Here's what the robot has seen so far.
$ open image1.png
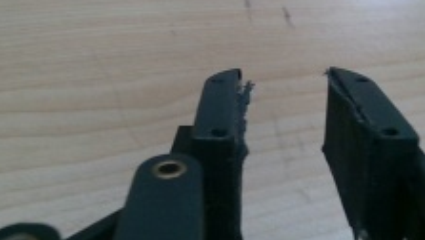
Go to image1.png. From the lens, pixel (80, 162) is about 178 mm away.
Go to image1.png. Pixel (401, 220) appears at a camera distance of 78 mm.
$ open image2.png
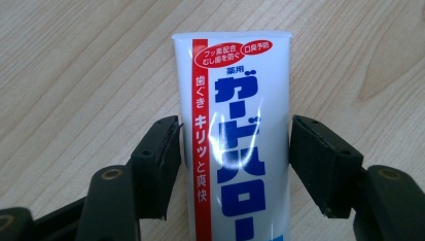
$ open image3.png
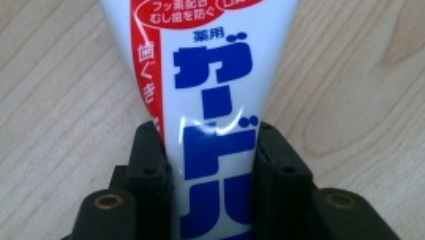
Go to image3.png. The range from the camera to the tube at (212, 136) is 84 mm.
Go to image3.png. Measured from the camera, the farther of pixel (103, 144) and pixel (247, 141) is pixel (103, 144).
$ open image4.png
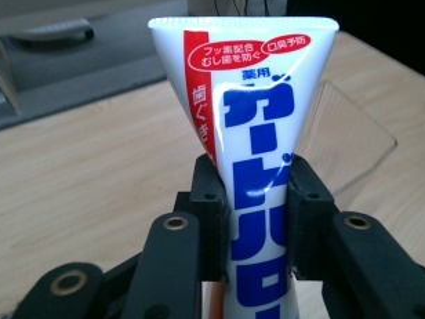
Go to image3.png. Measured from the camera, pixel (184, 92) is 83 mm away.
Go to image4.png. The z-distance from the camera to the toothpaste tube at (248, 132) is 85 mm.
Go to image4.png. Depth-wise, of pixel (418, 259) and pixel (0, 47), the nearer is pixel (418, 259).
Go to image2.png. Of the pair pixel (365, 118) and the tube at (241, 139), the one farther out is pixel (365, 118).
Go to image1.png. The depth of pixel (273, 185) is 172 mm.
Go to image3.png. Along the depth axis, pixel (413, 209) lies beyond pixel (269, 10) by 44 mm.
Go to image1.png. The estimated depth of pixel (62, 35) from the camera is 215 mm.
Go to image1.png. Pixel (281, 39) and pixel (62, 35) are 114 mm apart.
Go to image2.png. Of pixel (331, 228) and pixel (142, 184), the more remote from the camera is pixel (331, 228).
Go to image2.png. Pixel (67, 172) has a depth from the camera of 120 mm.
